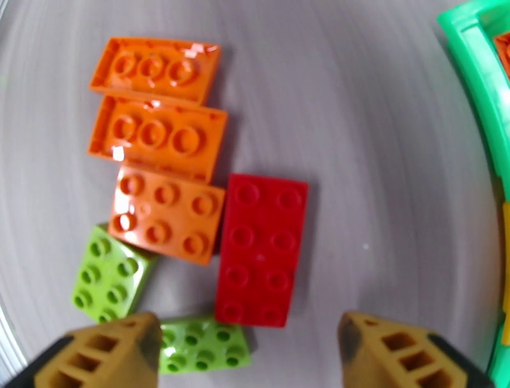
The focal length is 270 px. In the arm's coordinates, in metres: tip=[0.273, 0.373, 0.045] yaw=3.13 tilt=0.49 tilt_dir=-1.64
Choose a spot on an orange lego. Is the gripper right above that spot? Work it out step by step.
Orange lego: pixel (149, 67)
Going straight down, the gripper lands at: (257, 311)
Error right in the picture ~ -0.052 m
Error up in the picture ~ 0.113 m
Picture right, in the arm's axes = (cos(yaw), sin(yaw)) = (cos(3.13), sin(3.13)) = (-1.000, 0.012)
Picture up, in the arm's axes = (-sin(yaw), cos(yaw)) = (-0.012, -1.000)
Move = error right * picture right + error up * picture up = -0.052 * (-1.000, 0.012) + 0.113 * (-0.012, -1.000) = (0.051, -0.114) m
New position = tip + move = (0.273, 0.373) + (0.051, -0.114) = (0.324, 0.259) m
Distance to move = sqrt(0.051**2 + (-0.114)**2) = 0.125 m
Lined up (within 0.02 m)? 0.125 >= 0.02, so no
